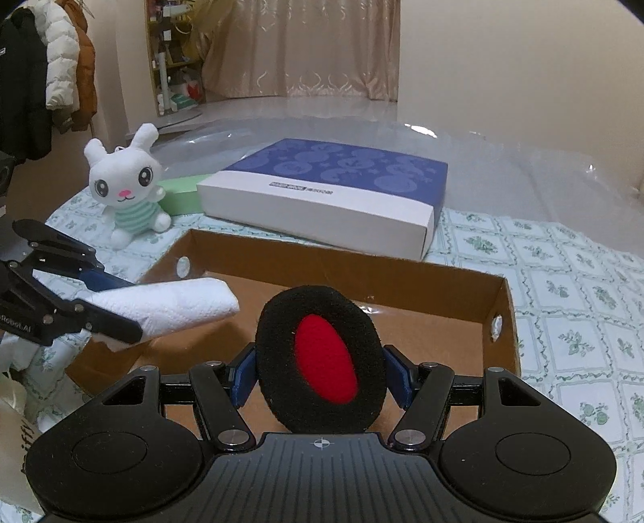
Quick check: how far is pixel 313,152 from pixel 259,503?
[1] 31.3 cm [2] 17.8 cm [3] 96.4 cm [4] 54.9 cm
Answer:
[4] 54.9 cm
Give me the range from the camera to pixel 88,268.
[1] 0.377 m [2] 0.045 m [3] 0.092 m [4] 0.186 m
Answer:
[4] 0.186 m
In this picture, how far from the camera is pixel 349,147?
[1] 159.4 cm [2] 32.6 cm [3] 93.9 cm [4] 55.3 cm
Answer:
[4] 55.3 cm
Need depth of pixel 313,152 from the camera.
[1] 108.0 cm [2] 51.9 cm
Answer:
[2] 51.9 cm
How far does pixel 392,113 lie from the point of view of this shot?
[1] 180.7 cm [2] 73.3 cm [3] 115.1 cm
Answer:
[3] 115.1 cm
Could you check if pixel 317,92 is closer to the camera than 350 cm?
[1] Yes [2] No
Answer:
[1] Yes
